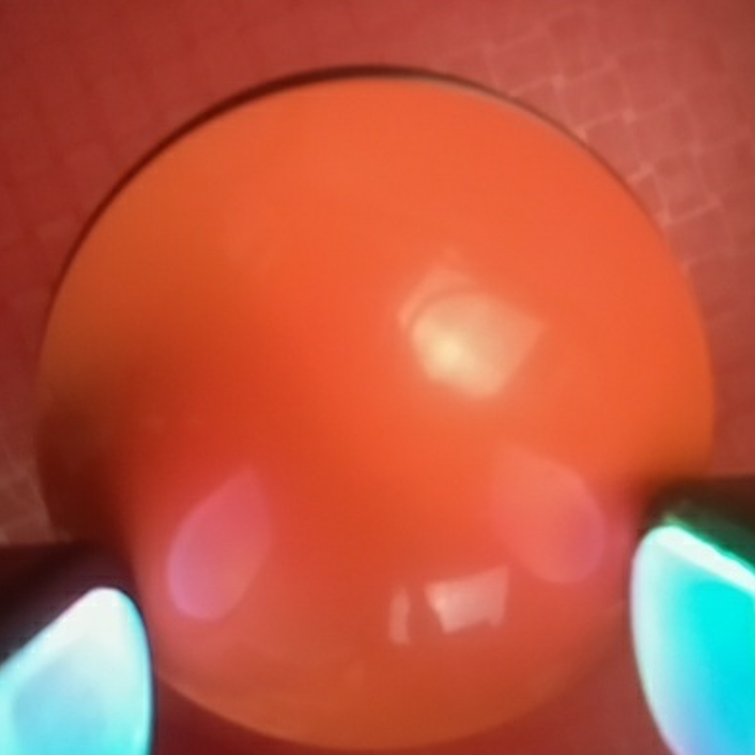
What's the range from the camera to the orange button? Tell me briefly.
60 millimetres.
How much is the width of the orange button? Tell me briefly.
My estimate is 62 millimetres.
